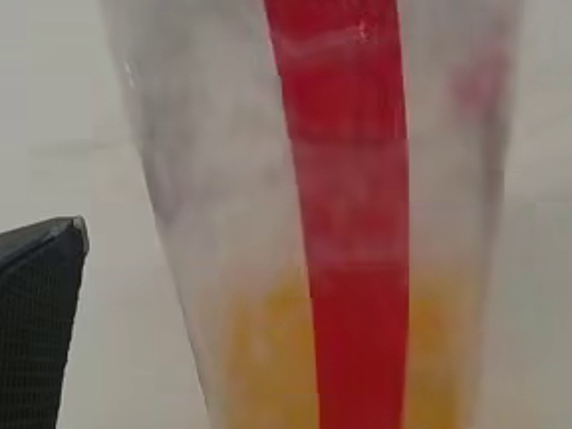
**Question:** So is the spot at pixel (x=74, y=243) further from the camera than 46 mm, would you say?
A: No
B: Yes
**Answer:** B

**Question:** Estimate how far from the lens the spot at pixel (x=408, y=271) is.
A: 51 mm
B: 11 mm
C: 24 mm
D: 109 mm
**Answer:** D

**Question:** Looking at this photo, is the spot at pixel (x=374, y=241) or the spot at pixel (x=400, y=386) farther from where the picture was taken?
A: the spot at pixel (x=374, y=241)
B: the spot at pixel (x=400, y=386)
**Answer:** B

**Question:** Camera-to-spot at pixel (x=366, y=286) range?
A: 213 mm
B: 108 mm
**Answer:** B

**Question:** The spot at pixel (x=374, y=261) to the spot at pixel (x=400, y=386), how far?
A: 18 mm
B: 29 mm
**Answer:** B

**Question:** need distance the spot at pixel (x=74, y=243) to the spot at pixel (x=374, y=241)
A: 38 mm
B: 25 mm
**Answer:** A

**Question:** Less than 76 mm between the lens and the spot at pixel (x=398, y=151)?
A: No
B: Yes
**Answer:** A

